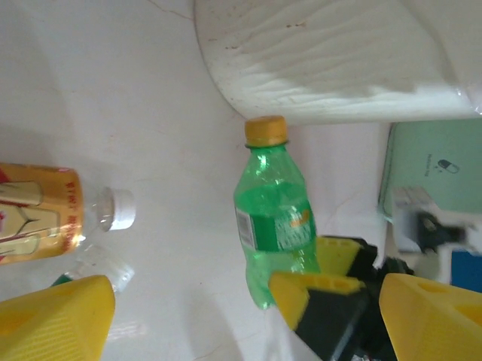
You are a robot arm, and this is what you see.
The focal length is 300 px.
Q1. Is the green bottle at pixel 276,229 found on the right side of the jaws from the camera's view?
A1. Yes

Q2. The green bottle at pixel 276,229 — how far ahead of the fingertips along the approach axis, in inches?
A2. About 4.1 in

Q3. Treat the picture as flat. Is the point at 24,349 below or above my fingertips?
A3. Below

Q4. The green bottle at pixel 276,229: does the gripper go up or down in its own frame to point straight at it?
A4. Down

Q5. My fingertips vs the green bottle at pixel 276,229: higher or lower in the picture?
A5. Lower

